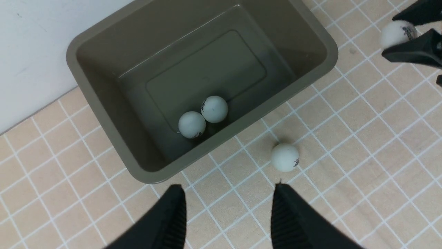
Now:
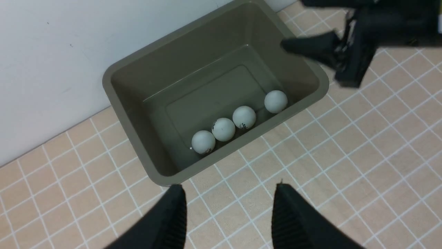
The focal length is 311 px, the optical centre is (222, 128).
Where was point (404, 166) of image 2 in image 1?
[417, 144]
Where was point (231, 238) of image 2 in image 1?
[228, 231]
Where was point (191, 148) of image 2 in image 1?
[178, 132]
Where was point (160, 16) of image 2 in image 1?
out of view
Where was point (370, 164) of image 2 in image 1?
[380, 142]
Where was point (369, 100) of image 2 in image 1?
[379, 69]
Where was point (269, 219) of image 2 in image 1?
[268, 209]
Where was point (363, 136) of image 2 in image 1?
[371, 111]
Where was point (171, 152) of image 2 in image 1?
[155, 137]
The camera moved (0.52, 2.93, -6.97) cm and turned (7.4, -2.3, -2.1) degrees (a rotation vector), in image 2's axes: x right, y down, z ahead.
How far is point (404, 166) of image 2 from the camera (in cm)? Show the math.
Same point in image 1: (417, 144)
Lens distortion: small
With the camera's turn undone = (417, 144) rotated by (-7.4, 2.3, 2.1) degrees = (437, 194)
Disparity in x = 437 − 404 = 33 px
Pixels from centre = 437 − 222 = 215 px
Depth = (focal length × move right − pixels from centre × move ahead) ÷ disparity = (311 × 0.52 − 215 × (-6.97)) ÷ 33 = (161.72 − (-1498.55)) ÷ 33 = 1660.27 ÷ 33 = 50.3 cm
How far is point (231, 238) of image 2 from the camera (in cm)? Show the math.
Same point in image 1: (228, 231)
Lens distortion: small
With the camera's turn undone = (228, 231) rotated by (-7.4, 2.3, 2.1) degrees = (236, 278)
Disparity in y = 278 − 238 = 40 px
Pixels from centre = 278 − 128 = 150 px
Depth = (focal length × move down − pixels from centre × move ahead) ÷ disparity = (311 × 2.93 − 150 × (-6.97)) ÷ 40 = (911.23 − (-1045.5)) ÷ 40 = 1956.73 ÷ 40 = 48.9 cm
